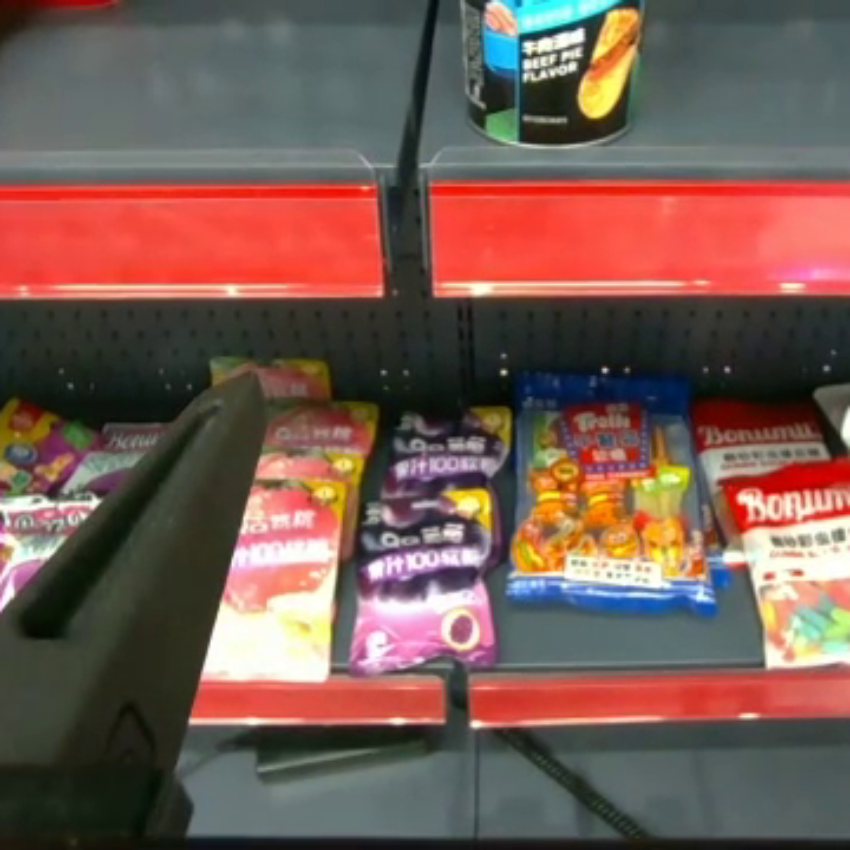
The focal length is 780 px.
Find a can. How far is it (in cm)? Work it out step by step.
Location: (551, 48)
Opposite edges: (466, 73), (636, 73)
Size in the image = 636 − 466 = 170 px
Physical size ≈ 6.1 cm
Distance from the camera = focal length × physical size ÷ size in the image = 780 × 6.1 ÷ 170 = 28.0 cm
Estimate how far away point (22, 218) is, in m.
0.280
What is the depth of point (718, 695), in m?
0.589
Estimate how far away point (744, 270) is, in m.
0.281
